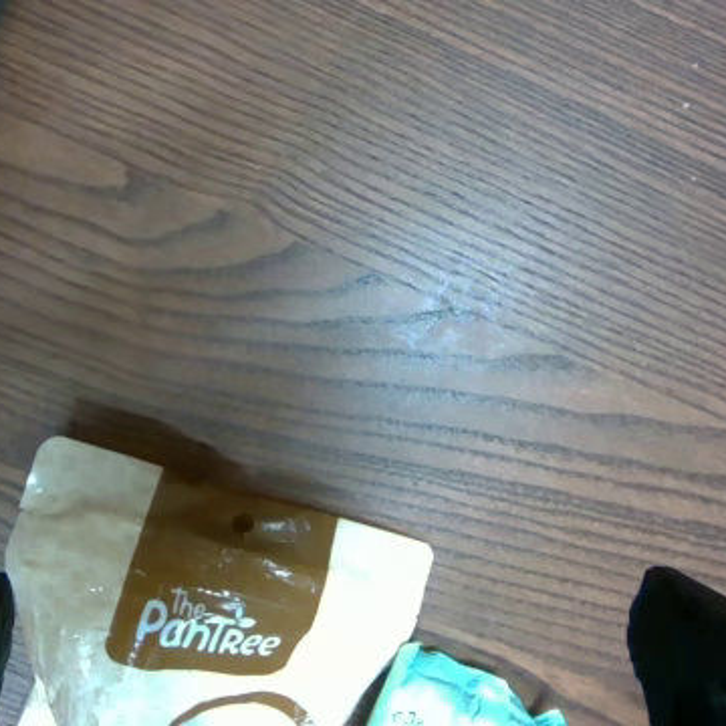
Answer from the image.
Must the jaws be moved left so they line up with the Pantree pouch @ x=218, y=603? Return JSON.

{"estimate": true}

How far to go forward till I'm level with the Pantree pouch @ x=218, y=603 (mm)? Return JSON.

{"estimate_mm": 97}

